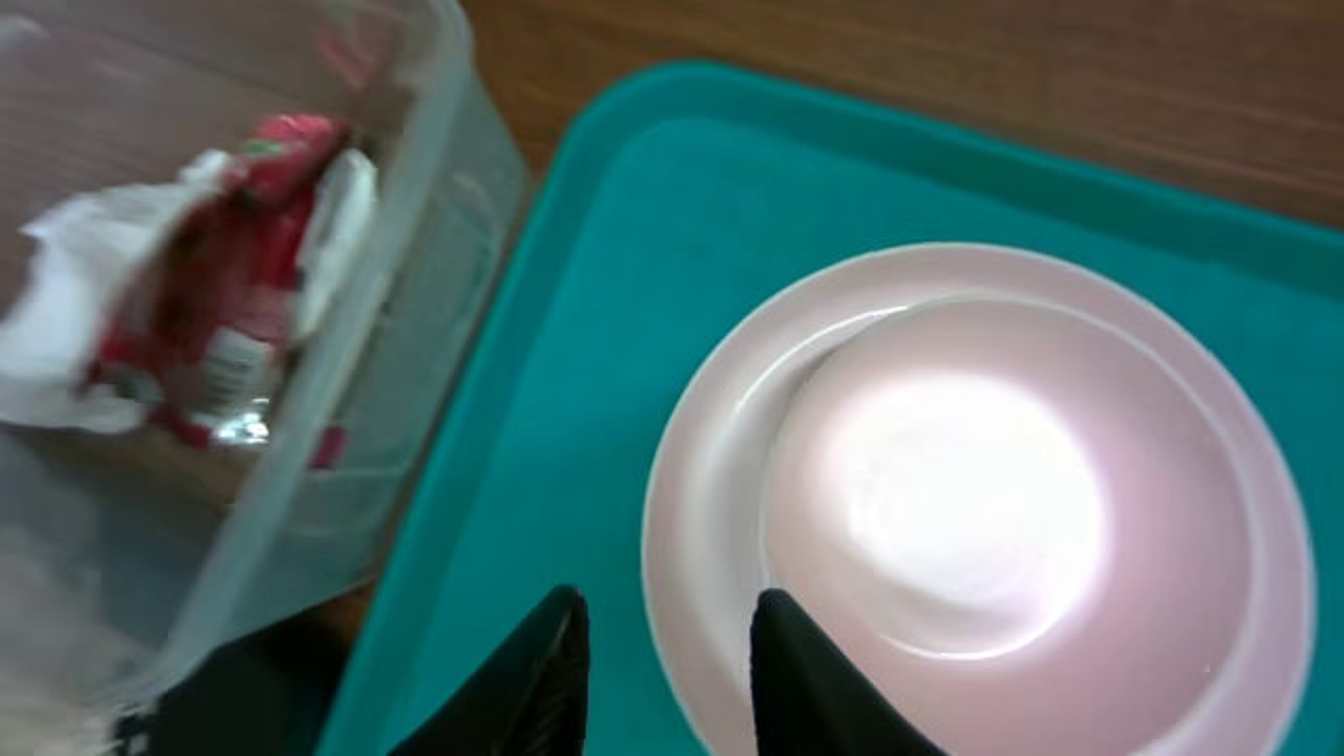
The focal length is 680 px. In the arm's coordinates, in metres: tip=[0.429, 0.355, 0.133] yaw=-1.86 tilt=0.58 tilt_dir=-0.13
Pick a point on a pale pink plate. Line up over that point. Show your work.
Pale pink plate: pixel (992, 471)
Going straight down, the gripper lands at: (708, 539)
Offset right in the image ≈ 0.090 m
Offset up in the image ≈ 0.023 m
Image right, in the arm's axes = (cos(yaw), sin(yaw)) = (cos(-1.86), sin(-1.86)) = (-0.285, -0.958)
Image up, in the arm's axes = (-sin(yaw), cos(yaw)) = (0.958, -0.285)
Move = offset right · image right + offset up · image up = 0.090 · (-0.285, -0.958) + 0.023 · (0.958, -0.285) = (-0.004, -0.093) m
Goal = tip + move = (0.429, 0.355) + (-0.004, -0.093) = (0.425, 0.262) m
Distance to move = √((-0.004)² + (-0.093)²) = 0.093 m
Already lined up (within 0.02 m)? 0.093 ≥ 0.02, so no
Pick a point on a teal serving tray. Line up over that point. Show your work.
Teal serving tray: pixel (736, 177)
Going straight down, the gripper lands at: (708, 539)
Offset right in the image ≈ 0.010 m
Offset up in the image ≈ 0.127 m
Image right, in the arm's axes = (cos(yaw), sin(yaw)) = (cos(-1.86), sin(-1.86)) = (-0.285, -0.958)
Image up, in the arm's axes = (-sin(yaw), cos(yaw)) = (0.958, -0.285)
Move = offset right · image right + offset up · image up = 0.010 · (-0.285, -0.958) + 0.127 · (0.958, -0.285) = (0.119, -0.046) m
Goal = tip + move = (0.429, 0.355) + (0.119, -0.046) = (0.548, 0.309) m
Distance to move = √(0.119² + (-0.046)²) = 0.128 m
Already lined up (within 0.02 m)? 0.128 ≥ 0.02, so no
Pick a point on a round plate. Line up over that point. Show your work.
Round plate: pixel (1099, 691)
Going straight down, the gripper lands at: (708, 539)
Offset right in the image ≈ 0.107 m
Offset up in the image ≈ -0.037 m
Image right, in the arm's axes = (cos(yaw), sin(yaw)) = (cos(-1.86), sin(-1.86)) = (-0.285, -0.958)
Image up, in the arm's axes = (-sin(yaw), cos(yaw)) = (0.958, -0.285)
Move = offset right · image right + offset up · image up = 0.107 · (-0.285, -0.958) + (-0.037) · (0.958, -0.285) = (-0.066, -0.092) m
Goal = tip + move = (0.429, 0.355) + (-0.066, -0.092) = (0.363, 0.263) m
Distance to move = √((-0.066)² + (-0.092)²) = 0.113 m
Already lined up (within 0.02 m)? 0.113 ≥ 0.02, so no
